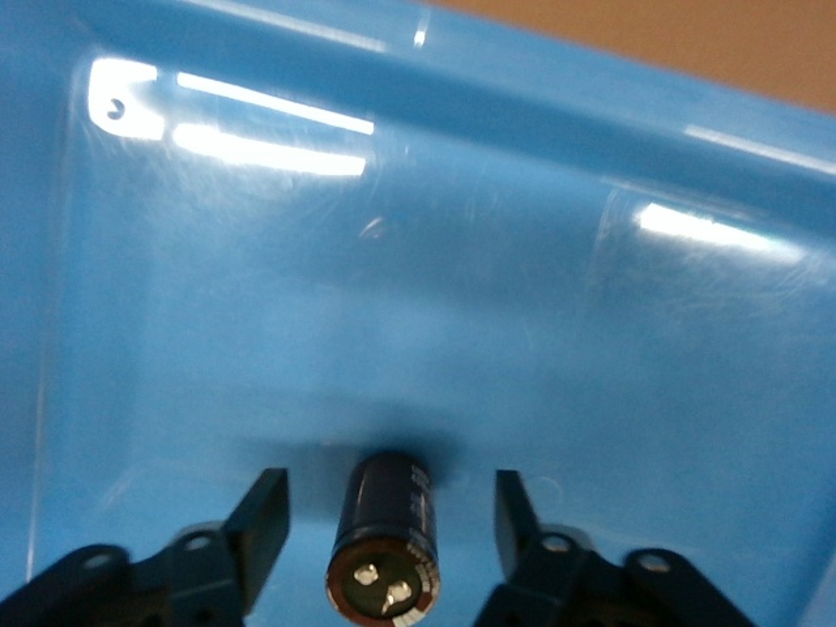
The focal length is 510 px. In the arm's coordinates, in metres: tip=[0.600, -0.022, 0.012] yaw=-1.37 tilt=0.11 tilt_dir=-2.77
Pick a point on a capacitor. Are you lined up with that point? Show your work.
Capacitor: pixel (382, 580)
Spot straight below the gripper: (390, 510)
Offset right in the picture: about 0.000 m
Offset up in the picture: about 0.000 m
Picture right, in the arm's axes = (cos(yaw), sin(yaw)) = (cos(-1.37), sin(-1.37)) = (0.199, -0.980)
Picture up, in the arm's axes = (-sin(yaw), cos(yaw)) = (0.980, 0.199)
Move = offset right * picture right + offset up * picture up = 0.000 * (0.199, -0.980) + 0.000 * (0.980, 0.199) = (0.000, 0.000) m
Target = tip + move = (0.600, -0.022) + (0.000, 0.000) = (0.600, -0.022) m
Distance to move = sqrt(0.000^2 + 0.000^2) = 0.000 m
Lined up (within 0.02 m)? 0.000 < 0.02, so yes
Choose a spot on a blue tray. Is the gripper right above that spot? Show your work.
Blue tray: pixel (311, 235)
Spot straight below the gripper: (390, 510)
Offset right in the picture: about -0.022 m
Offset up in the picture: about 0.088 m
Picture right, in the arm's axes = (cos(yaw), sin(yaw)) = (cos(-1.37), sin(-1.37)) = (0.199, -0.980)
Picture up, in the arm's axes = (-sin(yaw), cos(yaw)) = (0.980, 0.199)
Move = offset right * picture right + offset up * picture up = -0.022 * (0.199, -0.980) + 0.088 * (0.980, 0.199) = (0.082, 0.039) m
Target = tip + move = (0.600, -0.022) + (0.082, 0.039) = (0.682, 0.017) m
Distance to move = sqrt(0.082^2 + 0.039^2) = 0.091 m
Lined up (within 0.02 m)? 0.091 >= 0.02, so no
